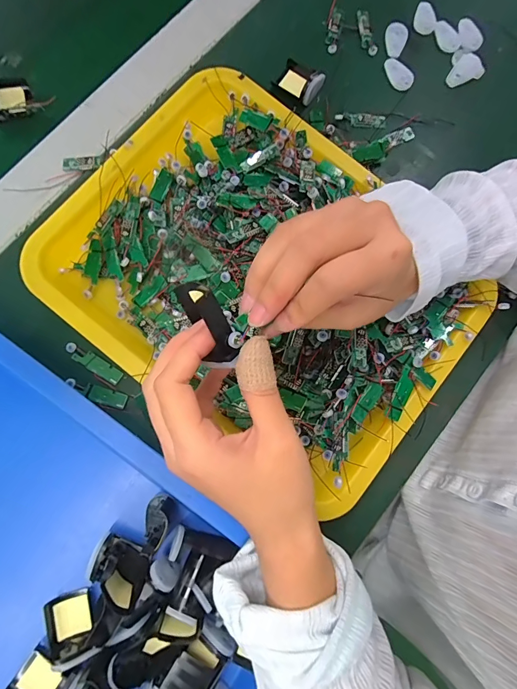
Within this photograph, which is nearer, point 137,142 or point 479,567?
point 479,567

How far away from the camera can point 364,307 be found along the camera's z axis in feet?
0.648

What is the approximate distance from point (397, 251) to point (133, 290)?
22.5 cm

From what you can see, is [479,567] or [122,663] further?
[122,663]

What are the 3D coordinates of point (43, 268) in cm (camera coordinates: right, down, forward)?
(-17.3, -6.1, 29.5)

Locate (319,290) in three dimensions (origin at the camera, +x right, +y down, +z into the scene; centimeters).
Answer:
(2.7, -2.4, 16.3)

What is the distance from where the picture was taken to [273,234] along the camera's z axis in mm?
175

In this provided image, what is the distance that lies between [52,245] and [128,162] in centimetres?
9.5

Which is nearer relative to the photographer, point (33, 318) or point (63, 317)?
point (63, 317)

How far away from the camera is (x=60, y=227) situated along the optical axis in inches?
11.97

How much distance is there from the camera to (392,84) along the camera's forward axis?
0.373m

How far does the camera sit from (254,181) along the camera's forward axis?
315mm

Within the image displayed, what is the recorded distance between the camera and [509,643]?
197mm

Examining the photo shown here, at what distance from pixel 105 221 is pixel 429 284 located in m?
0.262

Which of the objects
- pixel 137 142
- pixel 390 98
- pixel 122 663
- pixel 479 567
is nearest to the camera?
pixel 479 567

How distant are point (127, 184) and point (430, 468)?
35.8 centimetres

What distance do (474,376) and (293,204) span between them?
0.218 meters

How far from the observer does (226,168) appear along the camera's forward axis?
0.320 metres

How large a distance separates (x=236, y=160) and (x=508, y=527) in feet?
1.109

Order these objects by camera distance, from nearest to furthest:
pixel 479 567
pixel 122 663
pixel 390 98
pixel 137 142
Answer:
pixel 479 567
pixel 122 663
pixel 137 142
pixel 390 98

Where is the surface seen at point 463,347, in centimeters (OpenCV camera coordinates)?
(16.6, 0.3, 29.8)

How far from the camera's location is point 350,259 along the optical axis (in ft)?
0.538

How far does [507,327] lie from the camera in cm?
34.4
